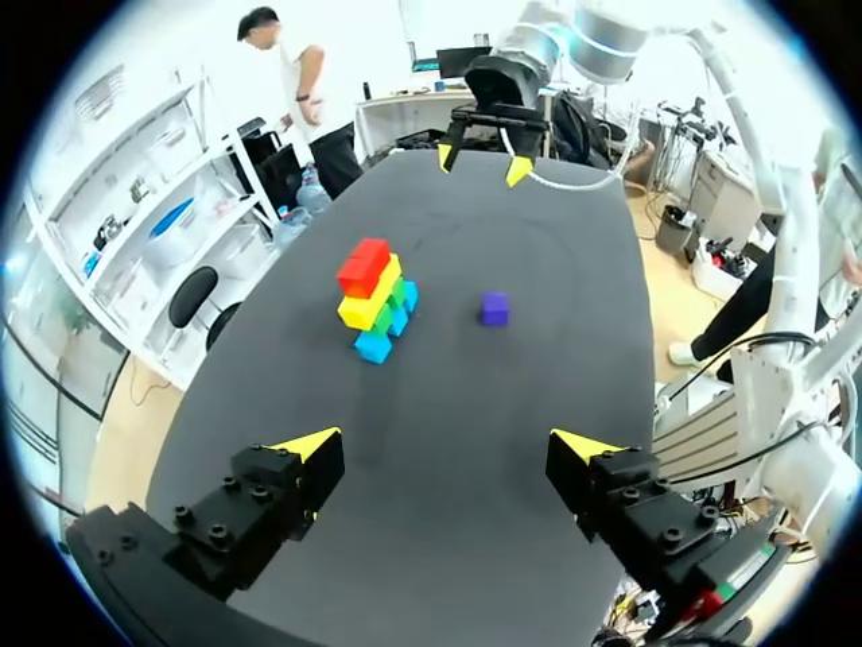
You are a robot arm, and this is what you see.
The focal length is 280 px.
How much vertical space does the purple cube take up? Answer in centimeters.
I'd say 3.0 cm.

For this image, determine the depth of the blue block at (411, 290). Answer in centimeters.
Estimated at 37.0 cm.

